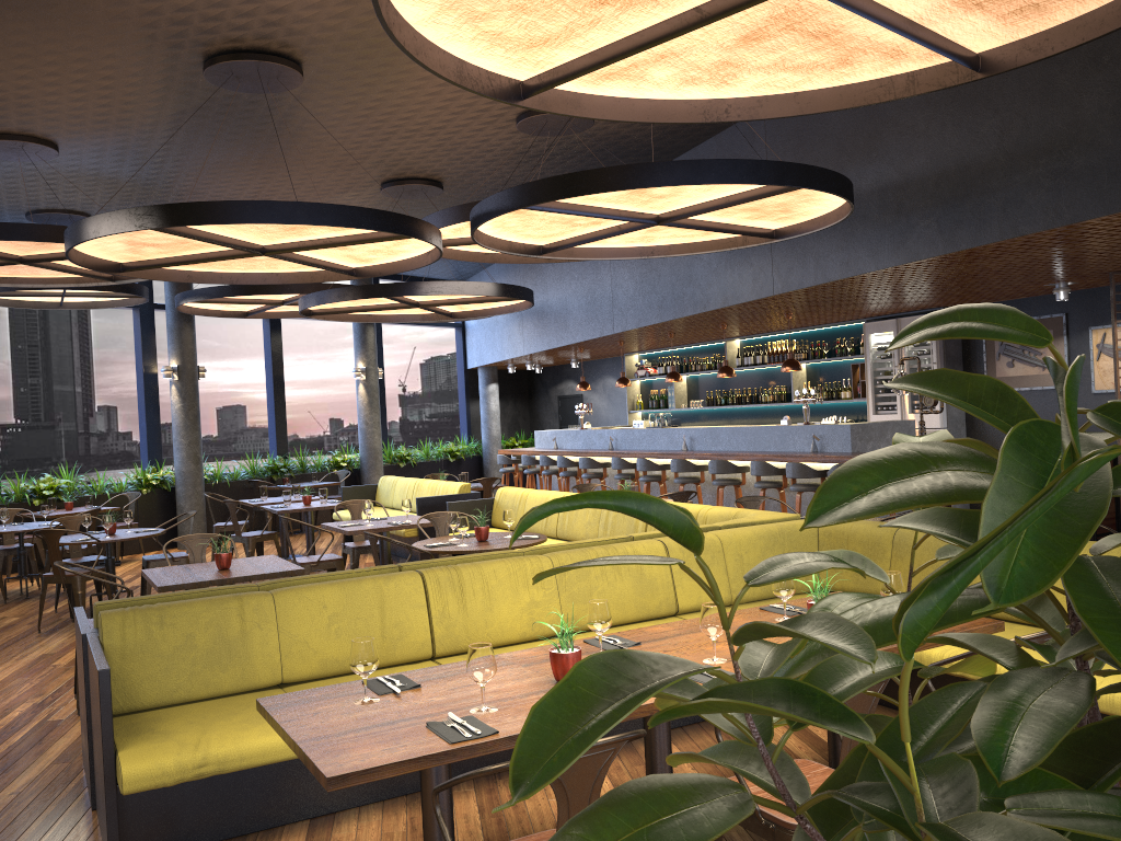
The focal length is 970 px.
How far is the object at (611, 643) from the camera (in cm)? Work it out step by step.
Edges: (589, 645), (637, 642)
Actual size ≈ 18.8 cm
Size in pixels = √((637 − 589)² + (645 − 642)²) = 48 px
Depth = focal length × actual size ÷ size in pixels = 970 × 18.8 ÷ 48 = 379.9 cm
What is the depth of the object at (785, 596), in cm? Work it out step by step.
Edges: (775, 583), (786, 619)
Actual size ≈ 15.7 cm
Size in pixels = √((786 − 775)² + (619 − 583)²) = 38 px
Depth = focal length × actual size ÷ size in pixels = 970 × 15.7 ÷ 38 = 400.8 cm
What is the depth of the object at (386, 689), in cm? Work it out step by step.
Edges: (367, 687), (415, 681)
Actual size ≈ 16.9 cm
Size in pixels = √((415 − 367)² + (687 − 681)²) = 48 px
Depth = focal length × actual size ÷ size in pixels = 970 × 16.9 ÷ 48 = 341.5 cm
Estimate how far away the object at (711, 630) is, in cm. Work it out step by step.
Edges: (708, 602), (714, 665)
Actual size ≈ 22.7 cm
Size in pixels = √((714 − 708)² + (665 − 602)²) = 63 px
Depth = focal length × actual size ÷ size in pixels = 970 × 22.7 ÷ 63 = 349.5 cm
